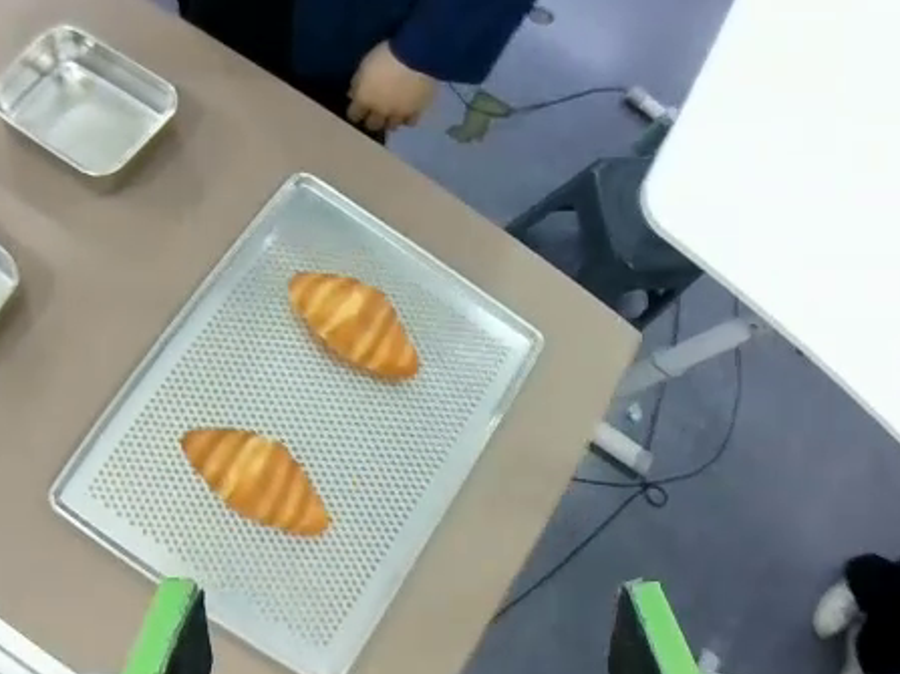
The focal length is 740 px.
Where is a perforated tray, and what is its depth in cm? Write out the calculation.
Pixel: (439, 314)
Opposite edges: (166, 330), (441, 521)
Span in the image = sqrt((441 - 166)^2 + (521 - 330)^2) = 335 px
True span ≈ 31.1 cm
Depth = focal length * true span / span in the image = 740 * 31.1 / 335 = 68.7 cm
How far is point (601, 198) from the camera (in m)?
1.370
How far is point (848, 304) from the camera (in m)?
0.895
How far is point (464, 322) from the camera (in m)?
0.735
